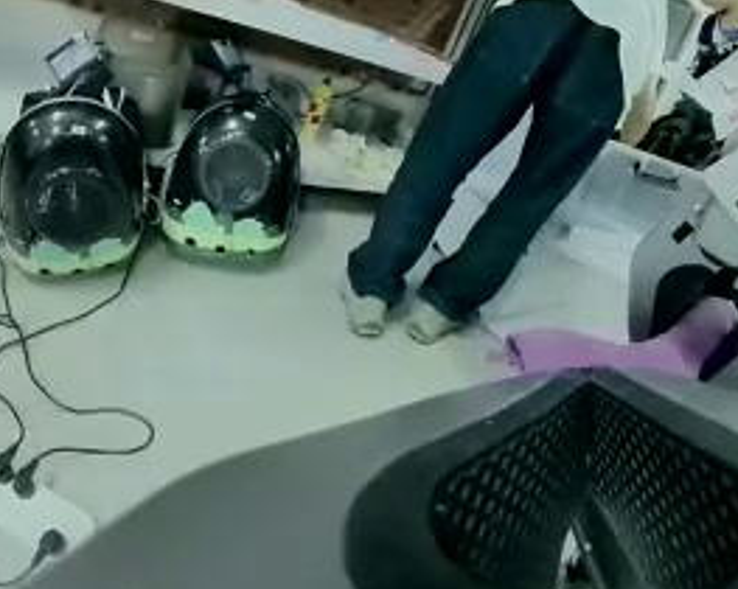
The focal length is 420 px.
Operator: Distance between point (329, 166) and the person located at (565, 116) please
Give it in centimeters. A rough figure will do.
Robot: 88 cm
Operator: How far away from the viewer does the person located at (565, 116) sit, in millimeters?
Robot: 727 mm
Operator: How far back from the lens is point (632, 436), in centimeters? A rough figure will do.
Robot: 8 cm
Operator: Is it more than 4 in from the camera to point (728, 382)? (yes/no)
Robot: yes
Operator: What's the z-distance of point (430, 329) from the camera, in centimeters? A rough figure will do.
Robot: 116 cm
